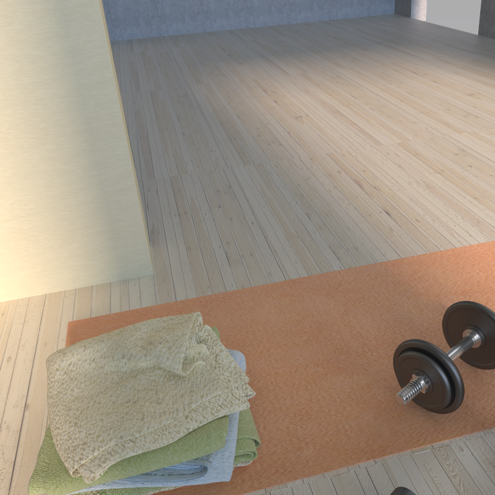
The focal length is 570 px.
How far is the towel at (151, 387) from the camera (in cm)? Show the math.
Endpoints: (52, 437), (230, 352)
Physical size ≈ 40.6 cm
Size in the image = √((230 − 52)² + (437 − 352)²) = 197 px
Depth = focal length × physical size / size in the image = 570 × 40.6 / 197 = 117.5 cm
